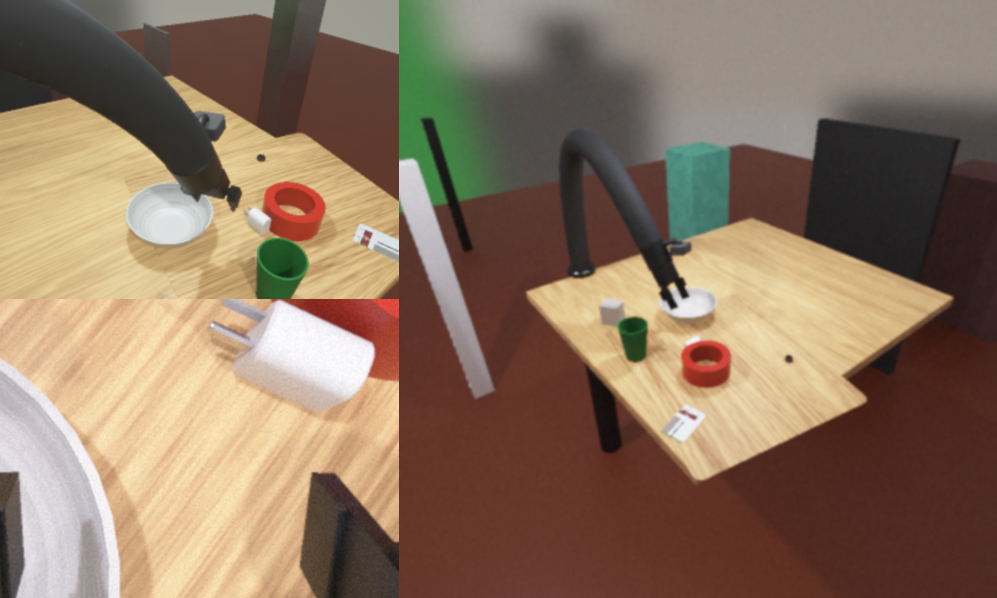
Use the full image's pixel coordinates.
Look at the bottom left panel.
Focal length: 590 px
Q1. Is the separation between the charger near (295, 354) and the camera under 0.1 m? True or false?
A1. false

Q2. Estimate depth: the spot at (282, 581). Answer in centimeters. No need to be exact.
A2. ~23 cm

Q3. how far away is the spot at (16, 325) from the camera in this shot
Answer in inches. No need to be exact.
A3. ~9 in

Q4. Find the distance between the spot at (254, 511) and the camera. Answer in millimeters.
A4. ~229 mm

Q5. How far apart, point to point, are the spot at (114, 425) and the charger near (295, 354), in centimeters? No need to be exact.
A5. ~7 cm

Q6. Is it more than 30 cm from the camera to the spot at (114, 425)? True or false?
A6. false

